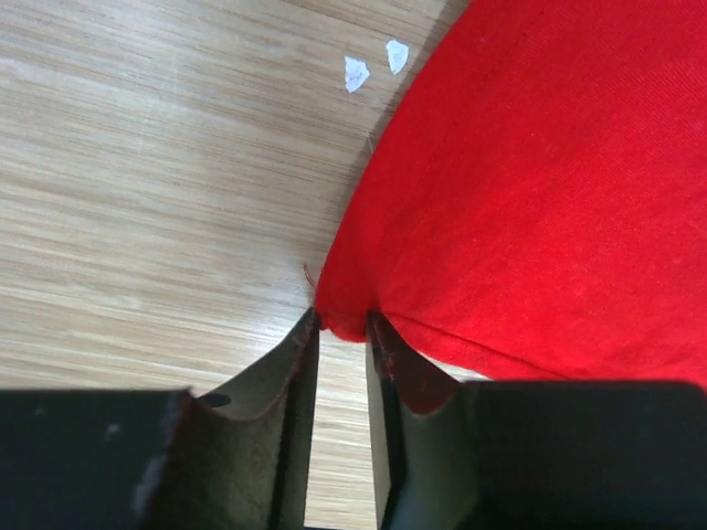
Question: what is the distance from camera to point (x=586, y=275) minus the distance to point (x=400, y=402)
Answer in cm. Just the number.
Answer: 6.7

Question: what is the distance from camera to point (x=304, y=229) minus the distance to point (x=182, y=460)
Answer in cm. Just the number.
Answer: 9.8

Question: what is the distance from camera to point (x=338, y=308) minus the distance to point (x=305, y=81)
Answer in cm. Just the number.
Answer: 4.4

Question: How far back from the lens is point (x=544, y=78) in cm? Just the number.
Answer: 10.3

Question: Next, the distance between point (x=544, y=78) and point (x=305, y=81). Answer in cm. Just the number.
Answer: 5.7

